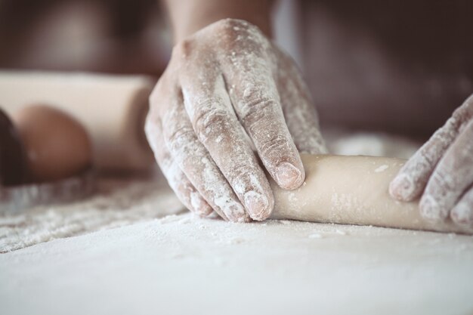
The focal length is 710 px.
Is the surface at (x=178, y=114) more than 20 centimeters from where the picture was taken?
yes
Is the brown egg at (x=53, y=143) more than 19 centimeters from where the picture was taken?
yes
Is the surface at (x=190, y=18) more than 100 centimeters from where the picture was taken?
no
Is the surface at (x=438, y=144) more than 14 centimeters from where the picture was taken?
yes
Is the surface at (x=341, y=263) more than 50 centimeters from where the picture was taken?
no
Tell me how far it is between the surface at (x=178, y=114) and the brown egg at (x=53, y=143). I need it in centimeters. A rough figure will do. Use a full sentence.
Measured point to point, the surface at (x=178, y=114) and the brown egg at (x=53, y=143) are 12 centimeters apart.
